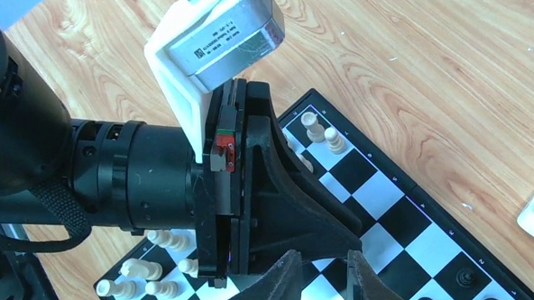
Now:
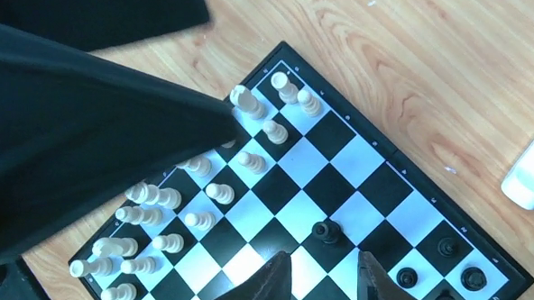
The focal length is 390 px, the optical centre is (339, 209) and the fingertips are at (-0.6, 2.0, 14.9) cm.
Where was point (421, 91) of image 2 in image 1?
[439, 134]
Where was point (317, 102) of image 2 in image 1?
[341, 140]
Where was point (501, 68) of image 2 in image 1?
[512, 115]
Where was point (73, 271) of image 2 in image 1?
[99, 290]
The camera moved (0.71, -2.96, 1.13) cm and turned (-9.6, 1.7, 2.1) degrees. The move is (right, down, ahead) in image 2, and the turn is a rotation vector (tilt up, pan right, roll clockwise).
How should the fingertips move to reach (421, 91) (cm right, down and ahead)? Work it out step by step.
Match in image 1: (439, 134)
Lens distortion: small
With the camera's turn undone = (439, 134) rotated by (9.6, -1.7, -2.1) degrees = (427, 60)
Shift in y = 60 - 91 = -31 px
Pixels from centre = 60 - 209 = -149 px
Depth = (focal length * move down - pixels from centre * move ahead) / shift = (390 * (-2.96) - (-149) * 1.13) / (-31) = (-1154.4 - (-168.37)) / (-31) = -986.03 / (-31) = 31.8 cm
Right of the camera = (x - centre x) * depth / focal length = (421 - 339) * 31.8 / 390 = 6.7 cm
Down from the camera = (y - centre y) * depth / focal length = (91 - 209) * 31.8 / 390 = -9.6 cm
From the fingertips = (right, down, depth) - fingertips = (6.7, -9.6, 31.8) - (-0.6, 2.0, 14.9) = (7.3, -11.6, 16.9) cm
If I closed now, would that point be between the fingertips? no
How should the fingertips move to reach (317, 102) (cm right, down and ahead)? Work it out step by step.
Match in image 1: (341, 140)
Lens distortion: small
With the camera's turn undone = (341, 140) rotated by (9.6, -1.7, -2.1) degrees = (325, 70)
Shift in y = 70 - 102 = -32 px
Pixels from centre = 70 - 209 = -139 px
Depth = (focal length * move down - pixels from centre * move ahead) / shift = (390 * (-2.96) - (-139) * 1.13) / (-32) = (-1154.4 - (-157.07)) / (-32) = -997.33 / (-32) = 31.2 cm
Right of the camera = (x - centre x) * depth / focal length = (317 - 339) * 31.2 / 390 = -1.8 cm
Down from the camera = (y - centre y) * depth / focal length = (102 - 209) * 31.2 / 390 = -8.6 cm
From the fingertips = (right, down, depth) - fingertips = (-1.8, -8.6, 31.2) - (-0.6, 2.0, 14.9) = (-1.2, -10.6, 16.3) cm
If I closed now, would that point be between the fingertips? no
